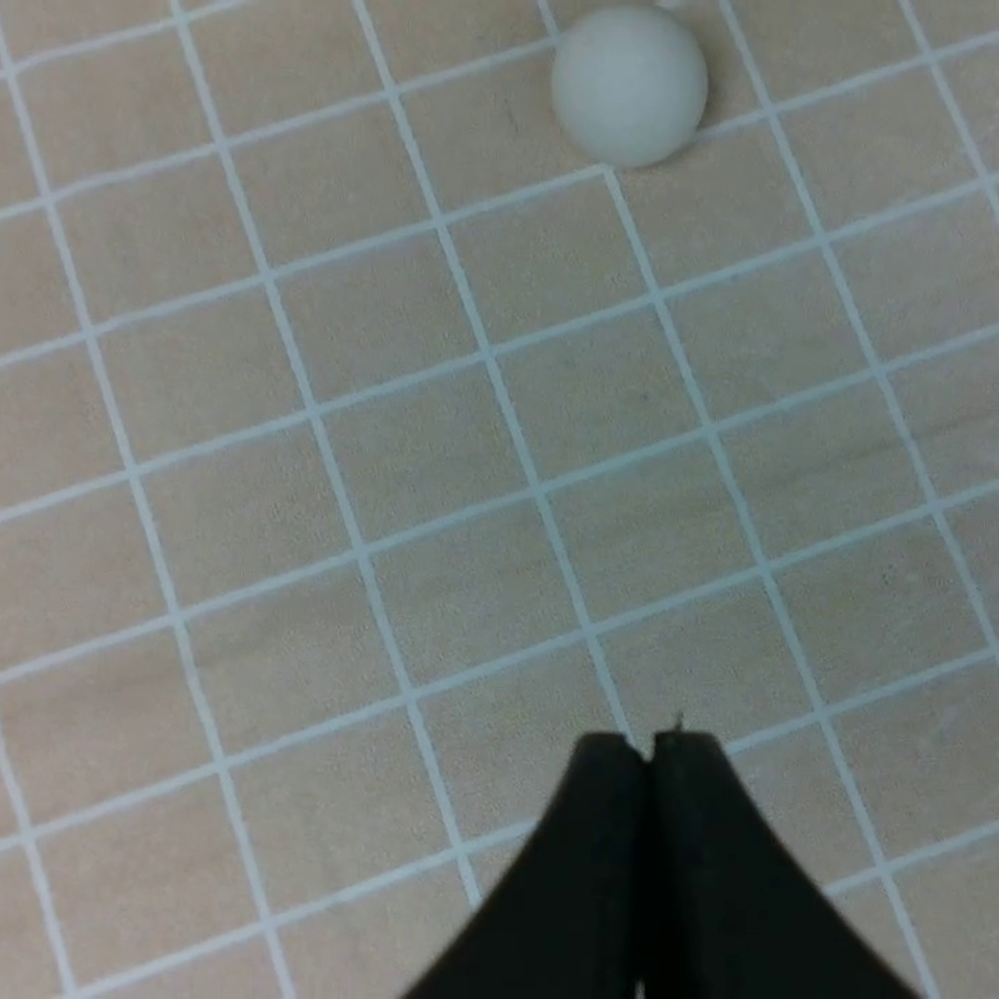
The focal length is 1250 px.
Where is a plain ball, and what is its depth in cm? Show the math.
Location: (629, 71)
Edge pixels: (551, 86), (708, 86)
Apparent span = 708 - 551 = 157 px
Actual span: about 4.0 cm
Depth = focal length * actual span / apparent span = 1250 * 4.0 / 157 = 31.8 cm
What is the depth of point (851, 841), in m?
0.306
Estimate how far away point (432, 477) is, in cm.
32.1
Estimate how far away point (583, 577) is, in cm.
31.7
